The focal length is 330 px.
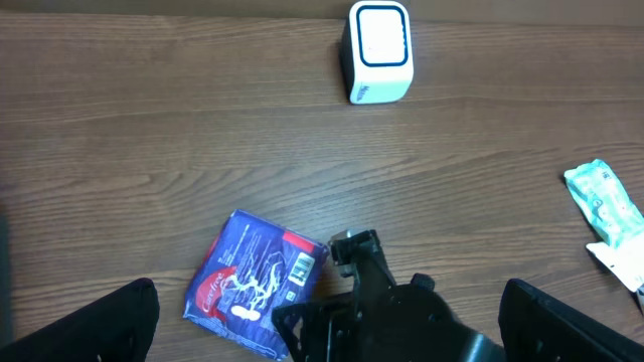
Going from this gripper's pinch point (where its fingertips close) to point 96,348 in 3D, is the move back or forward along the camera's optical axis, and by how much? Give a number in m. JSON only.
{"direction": "back", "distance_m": 0.025}

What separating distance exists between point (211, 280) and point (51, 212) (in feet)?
0.722

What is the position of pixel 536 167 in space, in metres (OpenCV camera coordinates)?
(0.347, -0.024, 0.528)

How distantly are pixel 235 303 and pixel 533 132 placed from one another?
1.763 feet

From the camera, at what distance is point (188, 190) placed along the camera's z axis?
41.9 cm

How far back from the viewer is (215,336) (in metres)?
0.375

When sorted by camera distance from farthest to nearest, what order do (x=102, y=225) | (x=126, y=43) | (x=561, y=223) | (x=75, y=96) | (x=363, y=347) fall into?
(x=561, y=223), (x=126, y=43), (x=75, y=96), (x=102, y=225), (x=363, y=347)

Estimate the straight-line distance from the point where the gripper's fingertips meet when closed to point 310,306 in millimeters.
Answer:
209

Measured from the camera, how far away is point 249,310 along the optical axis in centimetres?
33.1

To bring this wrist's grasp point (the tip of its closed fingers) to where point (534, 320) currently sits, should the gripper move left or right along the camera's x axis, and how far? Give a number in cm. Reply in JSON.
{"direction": "right", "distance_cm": 5.1}

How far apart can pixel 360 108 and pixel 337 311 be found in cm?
32.1

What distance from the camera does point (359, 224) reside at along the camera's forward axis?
446mm

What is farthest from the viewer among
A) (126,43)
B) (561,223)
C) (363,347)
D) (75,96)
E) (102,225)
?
(561,223)

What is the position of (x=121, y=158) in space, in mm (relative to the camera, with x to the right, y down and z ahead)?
(-260, -30, 416)

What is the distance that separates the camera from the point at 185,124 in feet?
1.458

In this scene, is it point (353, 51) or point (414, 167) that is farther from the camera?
point (414, 167)

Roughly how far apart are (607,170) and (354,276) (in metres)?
0.501

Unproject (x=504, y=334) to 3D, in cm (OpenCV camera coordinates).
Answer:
(4.8, 4.0, 8.6)

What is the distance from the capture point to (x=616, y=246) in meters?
0.485

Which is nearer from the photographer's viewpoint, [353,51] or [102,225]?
[102,225]

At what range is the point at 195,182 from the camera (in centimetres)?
42.3

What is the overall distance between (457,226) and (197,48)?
1.515ft

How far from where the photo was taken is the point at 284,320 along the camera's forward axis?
0.320 m

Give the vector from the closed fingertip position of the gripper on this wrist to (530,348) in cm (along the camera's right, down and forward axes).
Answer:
(5.0, 0.6, -1.9)

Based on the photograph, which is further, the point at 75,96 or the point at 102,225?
the point at 75,96

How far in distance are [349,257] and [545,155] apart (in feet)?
1.438

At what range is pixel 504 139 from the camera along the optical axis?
0.533 m
